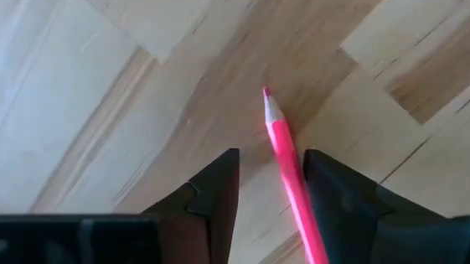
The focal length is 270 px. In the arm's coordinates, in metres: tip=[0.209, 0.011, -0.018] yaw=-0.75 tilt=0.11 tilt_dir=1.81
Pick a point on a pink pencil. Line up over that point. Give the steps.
Pink pencil: at (286, 159)
Going straight down, the gripper lands at: (278, 162)
Error right in the image: about 0.003 m
Error up in the image: about 0.004 m
Image right, in the arm's axes = (cos(yaw), sin(yaw)) = (cos(-0.75), sin(-0.75)) = (0.732, -0.682)
Image up, in the arm's axes = (-sin(yaw), cos(yaw)) = (0.682, 0.732)
Move = error right * image right + error up * image up = 0.003 * (0.732, -0.682) + 0.004 * (0.682, 0.732) = (0.005, 0.001) m
New position = tip + move = (0.209, 0.011) + (0.005, 0.001) = (0.214, 0.012) m
Length of the move = sqrt(0.005^2 + 0.001^2) = 0.005 m
Lined up already (within 0.02 m)? 0.005 < 0.02, so yes
